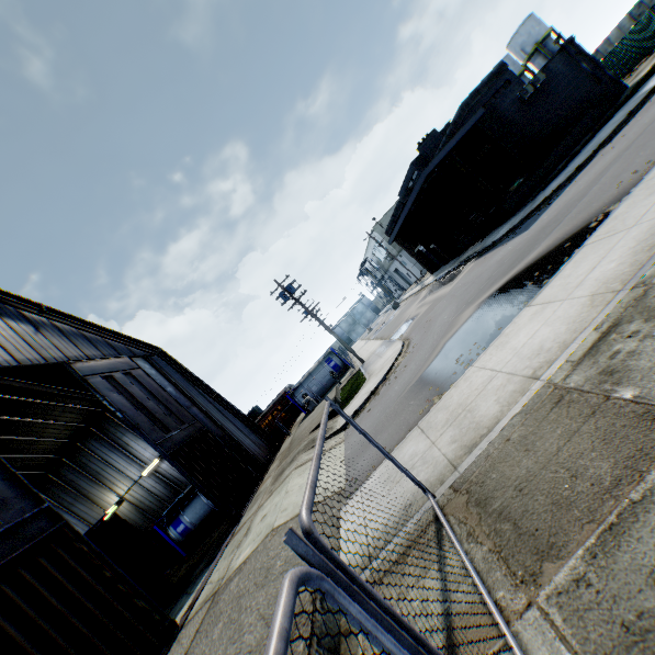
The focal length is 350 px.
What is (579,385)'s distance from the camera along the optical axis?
4.35 meters

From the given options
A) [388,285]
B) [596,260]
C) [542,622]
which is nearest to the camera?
[542,622]

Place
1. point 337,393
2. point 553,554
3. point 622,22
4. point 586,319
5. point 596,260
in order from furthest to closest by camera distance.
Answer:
point 622,22 → point 337,393 → point 596,260 → point 586,319 → point 553,554

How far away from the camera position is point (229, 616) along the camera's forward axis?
7072 mm

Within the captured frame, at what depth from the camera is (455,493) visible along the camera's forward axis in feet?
15.8

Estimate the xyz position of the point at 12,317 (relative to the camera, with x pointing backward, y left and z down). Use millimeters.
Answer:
(-16100, 13992, -424)

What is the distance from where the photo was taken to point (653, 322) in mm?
4121

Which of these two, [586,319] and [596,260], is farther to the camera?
[596,260]

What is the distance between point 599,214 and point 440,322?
25.0 ft

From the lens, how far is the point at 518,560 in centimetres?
321

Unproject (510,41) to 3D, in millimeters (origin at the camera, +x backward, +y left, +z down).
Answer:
(-44849, -23500, -36463)

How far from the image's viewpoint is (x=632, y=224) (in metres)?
6.61

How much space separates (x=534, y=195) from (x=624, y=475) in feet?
71.3

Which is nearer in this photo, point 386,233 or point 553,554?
point 553,554

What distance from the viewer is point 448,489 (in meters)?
5.02

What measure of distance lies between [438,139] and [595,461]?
3312 centimetres

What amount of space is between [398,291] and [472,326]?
2318 inches

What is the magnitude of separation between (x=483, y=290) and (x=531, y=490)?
1128 centimetres

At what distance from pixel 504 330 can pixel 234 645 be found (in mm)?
8001

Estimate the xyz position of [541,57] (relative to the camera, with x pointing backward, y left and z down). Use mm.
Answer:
(-44283, -27164, -34055)

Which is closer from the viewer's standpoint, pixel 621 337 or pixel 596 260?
pixel 621 337

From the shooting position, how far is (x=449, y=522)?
4.45 m

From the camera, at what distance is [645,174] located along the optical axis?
800cm
